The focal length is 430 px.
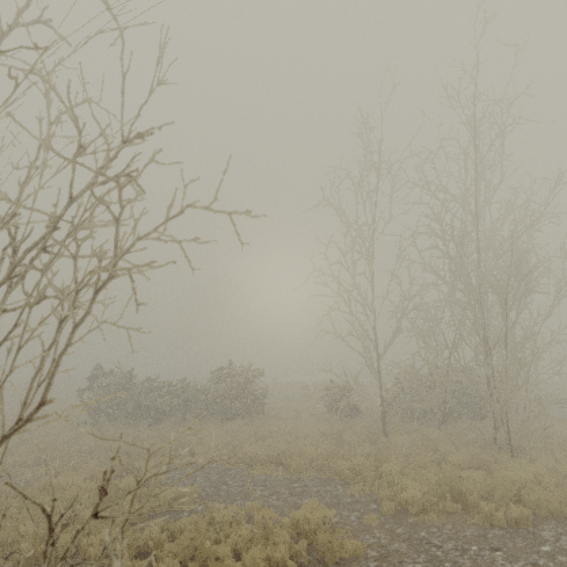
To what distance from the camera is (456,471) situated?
43.6ft

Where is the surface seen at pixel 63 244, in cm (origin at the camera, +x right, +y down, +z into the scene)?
(-225, -39, 456)

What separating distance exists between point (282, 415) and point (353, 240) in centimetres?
1163

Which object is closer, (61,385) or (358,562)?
(358,562)

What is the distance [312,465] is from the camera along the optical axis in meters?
15.4

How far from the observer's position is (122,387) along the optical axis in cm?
2467

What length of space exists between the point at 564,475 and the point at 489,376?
13.8ft

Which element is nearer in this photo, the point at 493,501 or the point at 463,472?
the point at 493,501

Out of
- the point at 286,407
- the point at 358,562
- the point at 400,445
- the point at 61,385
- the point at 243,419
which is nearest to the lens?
the point at 358,562

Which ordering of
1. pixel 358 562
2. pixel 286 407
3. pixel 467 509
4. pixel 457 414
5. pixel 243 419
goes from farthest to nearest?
1. pixel 286 407
2. pixel 243 419
3. pixel 457 414
4. pixel 467 509
5. pixel 358 562

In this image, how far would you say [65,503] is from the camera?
11.7 m

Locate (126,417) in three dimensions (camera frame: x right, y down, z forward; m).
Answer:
(-8.49, 7.34, 23.91)

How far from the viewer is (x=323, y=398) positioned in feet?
79.3

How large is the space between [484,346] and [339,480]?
7.82m

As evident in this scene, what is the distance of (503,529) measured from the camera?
9.68m

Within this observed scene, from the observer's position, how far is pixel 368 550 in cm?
898

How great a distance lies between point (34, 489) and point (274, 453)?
7836mm

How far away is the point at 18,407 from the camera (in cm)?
3461

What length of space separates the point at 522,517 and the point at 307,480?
6.44 metres

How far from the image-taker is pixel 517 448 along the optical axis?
1519 cm

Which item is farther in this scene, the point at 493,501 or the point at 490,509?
the point at 493,501

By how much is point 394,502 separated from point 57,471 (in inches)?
342

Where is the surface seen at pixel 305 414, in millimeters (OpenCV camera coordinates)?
(1366, 7695, 25218)
